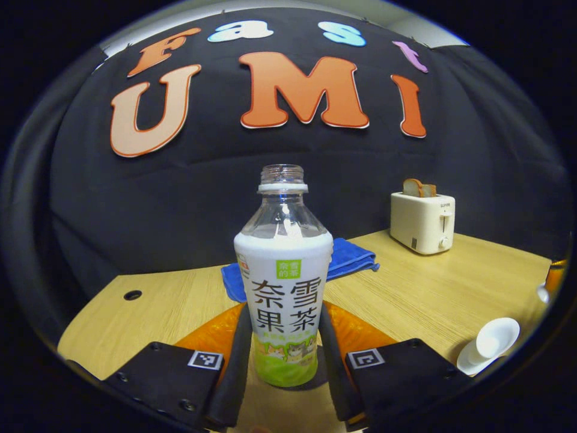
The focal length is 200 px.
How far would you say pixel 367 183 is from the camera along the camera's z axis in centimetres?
59.3

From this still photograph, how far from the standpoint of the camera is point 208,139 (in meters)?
0.446

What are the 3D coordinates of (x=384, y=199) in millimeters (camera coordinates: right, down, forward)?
(343, -68, 625)

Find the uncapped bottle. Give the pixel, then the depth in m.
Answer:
(283,282), 0.093 m

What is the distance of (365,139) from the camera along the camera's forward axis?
55.3 centimetres

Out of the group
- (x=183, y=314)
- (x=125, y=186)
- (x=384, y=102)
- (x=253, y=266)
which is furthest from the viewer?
(x=384, y=102)

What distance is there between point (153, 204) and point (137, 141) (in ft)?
0.709

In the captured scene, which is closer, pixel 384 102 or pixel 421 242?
pixel 421 242

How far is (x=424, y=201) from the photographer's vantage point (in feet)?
1.293

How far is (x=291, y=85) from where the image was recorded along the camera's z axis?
46.2cm

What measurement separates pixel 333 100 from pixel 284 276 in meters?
0.627

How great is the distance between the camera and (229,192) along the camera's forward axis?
1.638ft

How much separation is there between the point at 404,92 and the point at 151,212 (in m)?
1.059

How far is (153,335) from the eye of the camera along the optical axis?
0.193 m

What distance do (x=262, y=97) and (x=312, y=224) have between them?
541mm

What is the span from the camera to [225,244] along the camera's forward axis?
0.521 metres

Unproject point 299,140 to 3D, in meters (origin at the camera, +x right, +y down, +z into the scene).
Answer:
(0.031, -0.246, 0.508)

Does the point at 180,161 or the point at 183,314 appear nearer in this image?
the point at 183,314
